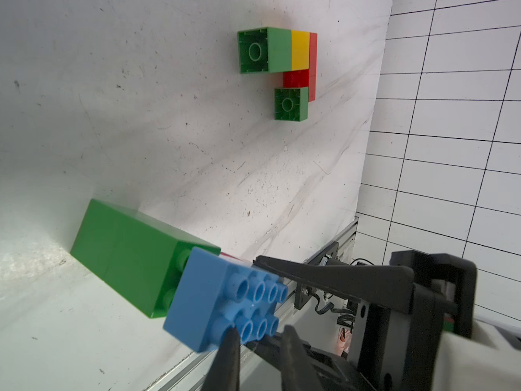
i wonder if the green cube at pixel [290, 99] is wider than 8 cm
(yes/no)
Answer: No
